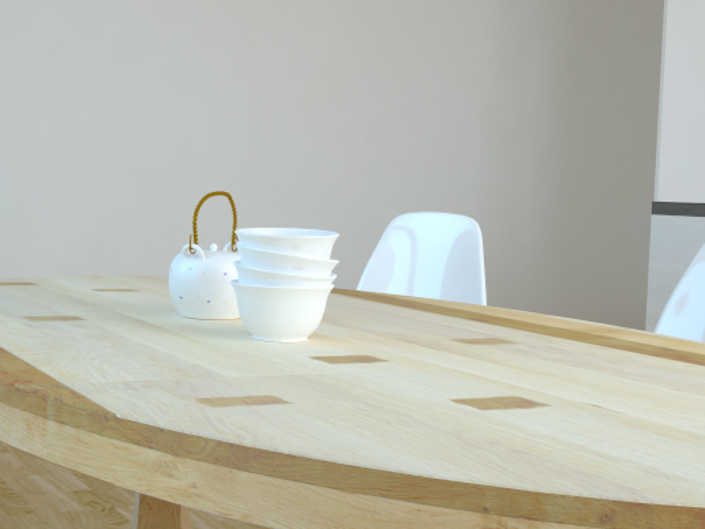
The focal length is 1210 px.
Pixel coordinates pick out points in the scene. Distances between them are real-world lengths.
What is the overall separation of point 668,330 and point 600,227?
399 cm

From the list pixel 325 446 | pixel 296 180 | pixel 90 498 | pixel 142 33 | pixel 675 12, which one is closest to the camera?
pixel 325 446

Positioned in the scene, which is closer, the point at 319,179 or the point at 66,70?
the point at 66,70

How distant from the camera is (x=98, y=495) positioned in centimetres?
362

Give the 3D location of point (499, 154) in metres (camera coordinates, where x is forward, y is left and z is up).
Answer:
(6.13, -0.74, 0.55)

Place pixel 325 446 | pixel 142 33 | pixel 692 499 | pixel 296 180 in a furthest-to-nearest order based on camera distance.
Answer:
pixel 296 180 > pixel 142 33 > pixel 325 446 > pixel 692 499

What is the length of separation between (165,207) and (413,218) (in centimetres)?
233

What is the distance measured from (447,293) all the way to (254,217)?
2.53m

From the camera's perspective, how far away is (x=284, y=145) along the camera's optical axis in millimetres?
5542

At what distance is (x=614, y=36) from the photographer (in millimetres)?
6434

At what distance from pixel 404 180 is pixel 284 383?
4.56 meters

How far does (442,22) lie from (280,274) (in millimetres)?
4432

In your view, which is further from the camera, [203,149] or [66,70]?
[203,149]

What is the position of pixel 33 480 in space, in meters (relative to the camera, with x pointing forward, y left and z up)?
(3.76, 1.01, -0.68)

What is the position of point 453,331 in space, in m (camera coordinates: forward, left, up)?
(1.95, -0.16, -0.11)

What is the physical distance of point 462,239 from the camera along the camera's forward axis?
3089mm

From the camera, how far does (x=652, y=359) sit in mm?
1714

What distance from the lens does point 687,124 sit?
4907mm

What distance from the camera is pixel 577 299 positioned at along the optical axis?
644cm

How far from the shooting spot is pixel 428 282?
3.12m

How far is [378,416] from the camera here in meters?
1.18

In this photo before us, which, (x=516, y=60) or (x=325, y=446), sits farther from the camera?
(x=516, y=60)

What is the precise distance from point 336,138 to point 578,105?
1.44 m
